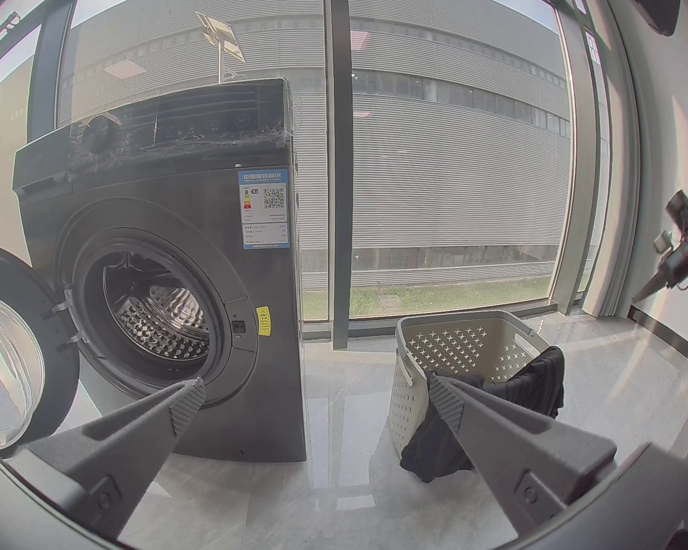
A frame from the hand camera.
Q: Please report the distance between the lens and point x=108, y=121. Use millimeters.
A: 209 millimeters
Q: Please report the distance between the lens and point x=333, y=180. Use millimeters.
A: 818 millimeters
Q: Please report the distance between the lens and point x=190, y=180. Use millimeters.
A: 274 millimeters
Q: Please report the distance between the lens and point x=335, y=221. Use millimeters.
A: 849 millimeters
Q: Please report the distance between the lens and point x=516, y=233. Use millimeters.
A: 1187 millimeters
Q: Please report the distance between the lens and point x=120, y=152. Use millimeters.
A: 229 millimeters
